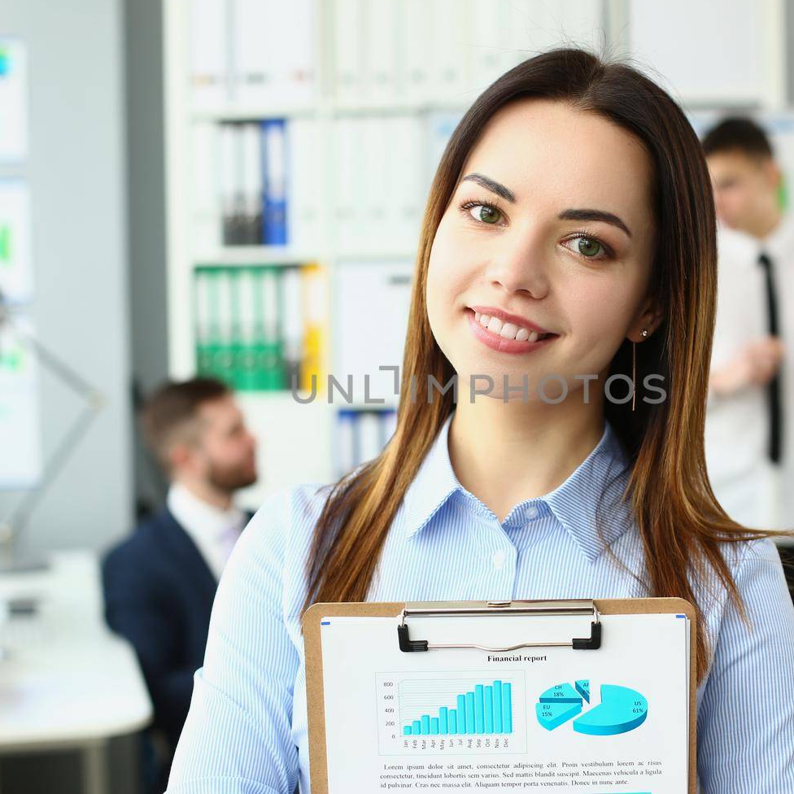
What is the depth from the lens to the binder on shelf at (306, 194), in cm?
346.3
